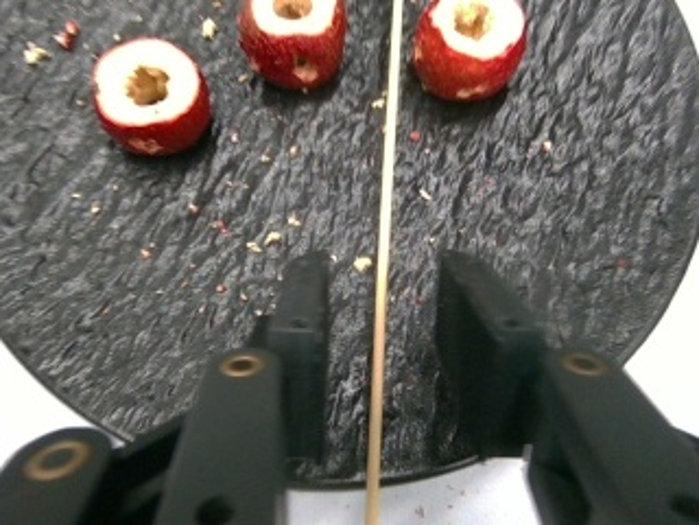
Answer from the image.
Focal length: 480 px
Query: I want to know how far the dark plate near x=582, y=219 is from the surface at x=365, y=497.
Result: 9.3 centimetres
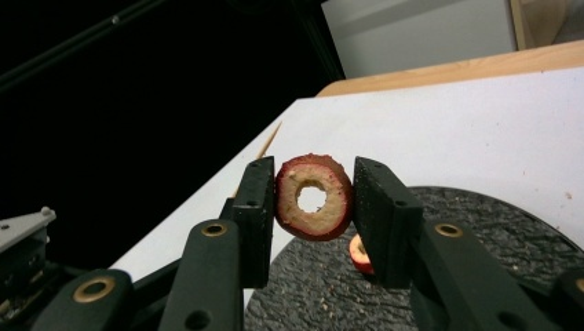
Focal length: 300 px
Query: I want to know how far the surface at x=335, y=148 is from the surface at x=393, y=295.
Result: 23.2 centimetres
